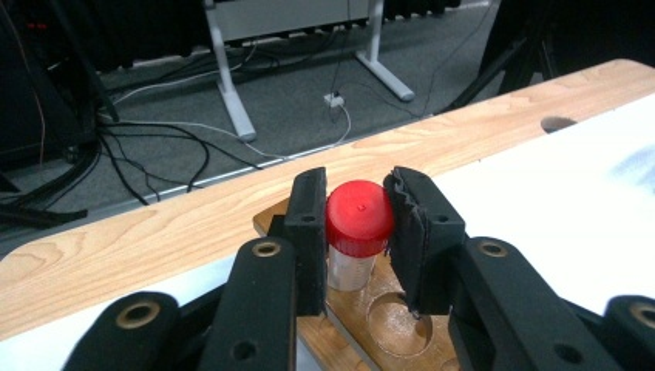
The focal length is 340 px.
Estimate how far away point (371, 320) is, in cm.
10.8
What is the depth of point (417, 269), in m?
0.08
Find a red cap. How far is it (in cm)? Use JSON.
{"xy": [360, 215], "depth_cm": 8.2}
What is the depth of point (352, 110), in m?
1.48
